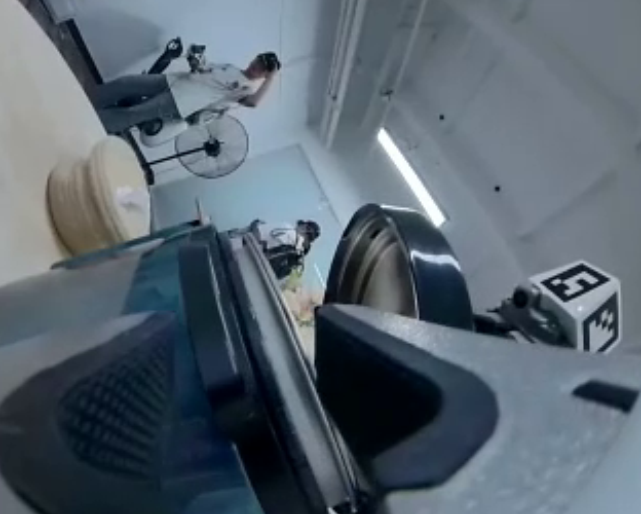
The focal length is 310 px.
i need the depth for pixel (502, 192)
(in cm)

335.5

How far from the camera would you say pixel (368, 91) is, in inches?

158.4

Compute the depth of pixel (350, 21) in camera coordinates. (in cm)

260.7

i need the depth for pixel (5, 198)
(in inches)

7.7

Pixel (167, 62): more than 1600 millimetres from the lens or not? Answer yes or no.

yes

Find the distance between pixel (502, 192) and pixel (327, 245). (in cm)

218.6

